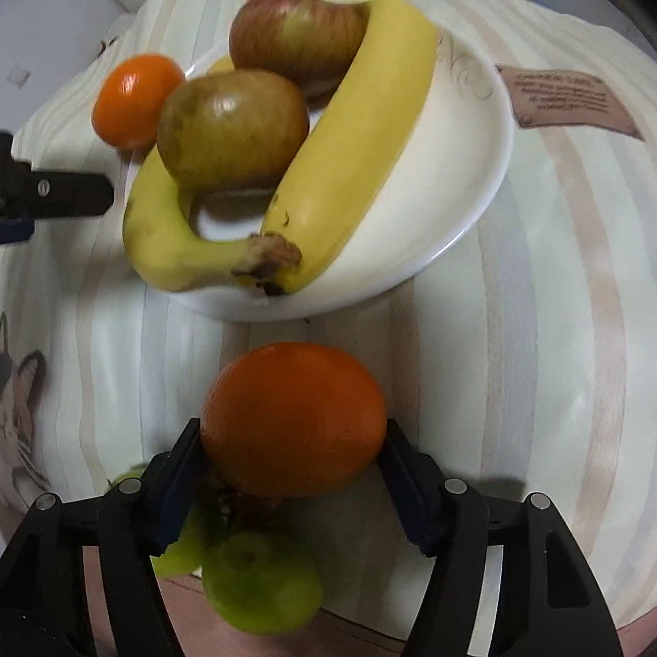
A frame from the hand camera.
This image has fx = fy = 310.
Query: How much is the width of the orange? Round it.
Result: Around 6 cm across.
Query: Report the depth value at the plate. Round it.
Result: Maybe 9 cm.
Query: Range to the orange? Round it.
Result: The depth is 8 cm.
